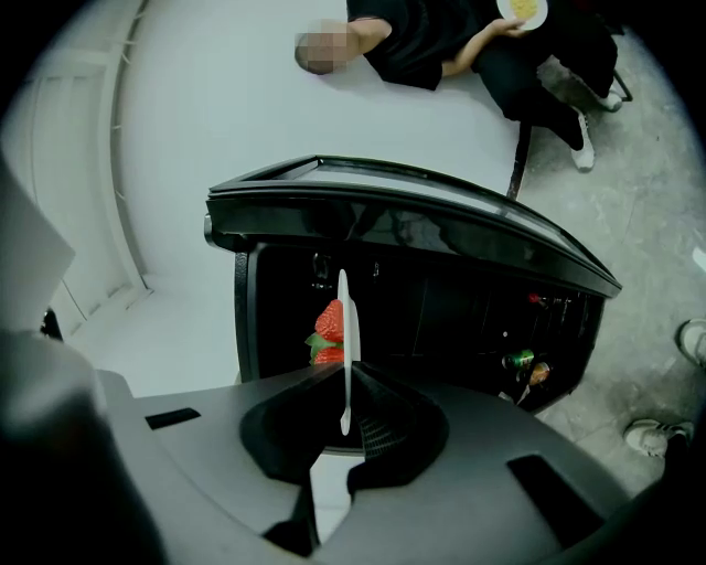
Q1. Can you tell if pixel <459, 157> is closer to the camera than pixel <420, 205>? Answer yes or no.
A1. no

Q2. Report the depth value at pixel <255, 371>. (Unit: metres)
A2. 0.200

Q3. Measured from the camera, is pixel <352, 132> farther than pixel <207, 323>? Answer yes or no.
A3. no

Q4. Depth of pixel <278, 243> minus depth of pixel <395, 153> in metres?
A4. -0.452

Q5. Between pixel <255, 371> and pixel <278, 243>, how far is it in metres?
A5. 0.180

